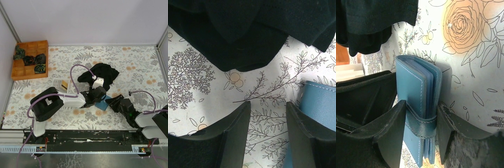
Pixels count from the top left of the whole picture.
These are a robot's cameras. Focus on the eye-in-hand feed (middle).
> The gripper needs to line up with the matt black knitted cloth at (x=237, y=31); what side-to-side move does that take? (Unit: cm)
left 1.6 centimeters
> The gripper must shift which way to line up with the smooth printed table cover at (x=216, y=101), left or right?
left
